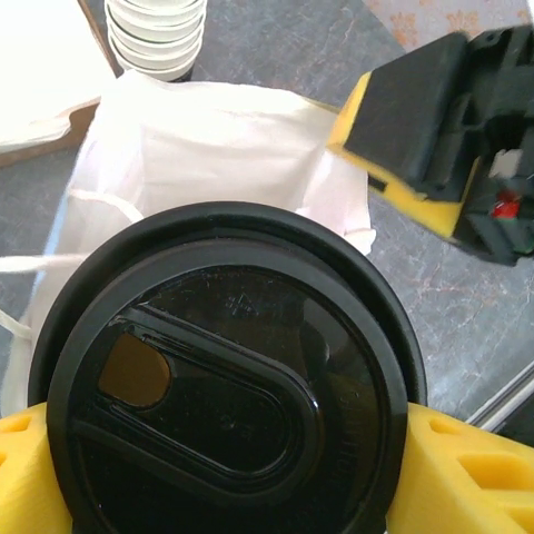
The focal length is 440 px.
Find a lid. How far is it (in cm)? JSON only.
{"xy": [226, 397], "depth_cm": 8.7}
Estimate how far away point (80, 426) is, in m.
0.082
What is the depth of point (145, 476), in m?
0.085
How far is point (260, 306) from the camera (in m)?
0.086
